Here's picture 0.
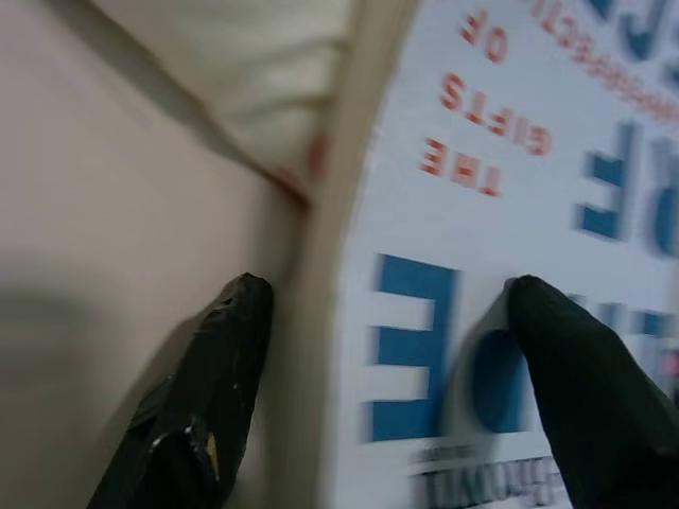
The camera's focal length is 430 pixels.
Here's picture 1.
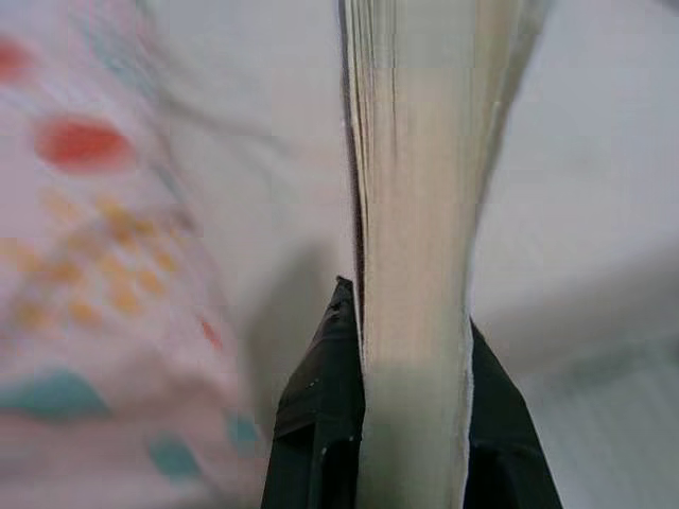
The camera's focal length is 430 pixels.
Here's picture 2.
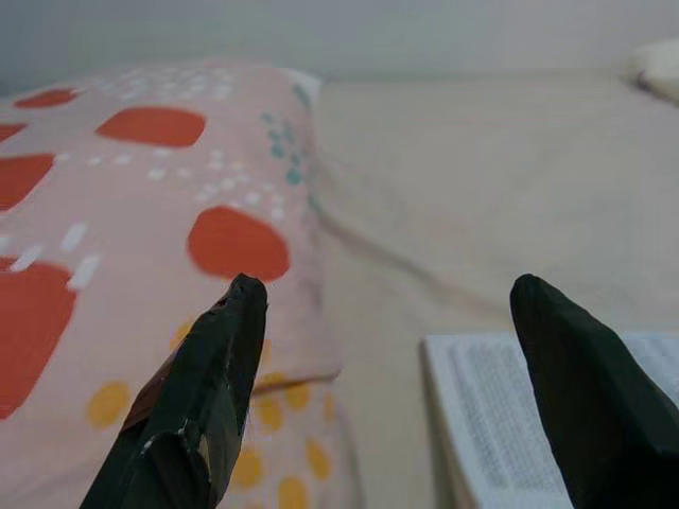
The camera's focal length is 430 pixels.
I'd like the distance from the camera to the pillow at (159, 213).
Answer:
It's roughly 20.1 cm from the lens.
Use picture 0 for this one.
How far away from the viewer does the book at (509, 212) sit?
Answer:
10.9 cm from the camera.
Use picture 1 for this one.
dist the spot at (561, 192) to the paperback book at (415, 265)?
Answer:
Looks like 38.8 cm.
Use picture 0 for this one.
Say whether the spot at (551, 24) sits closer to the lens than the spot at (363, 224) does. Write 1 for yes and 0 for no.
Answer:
0
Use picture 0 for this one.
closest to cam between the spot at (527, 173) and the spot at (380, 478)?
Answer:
Closer: the spot at (380, 478)
